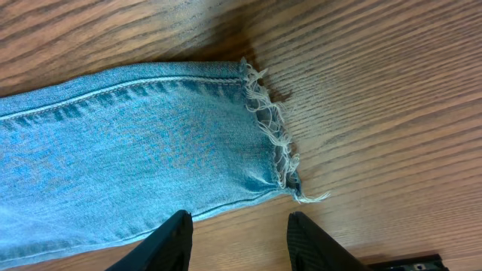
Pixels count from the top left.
the light blue garment at column 136, row 143 left-right relation to gripper:
left
end effector to the light blue garment at column 136, row 143 axial (millimeters):
74
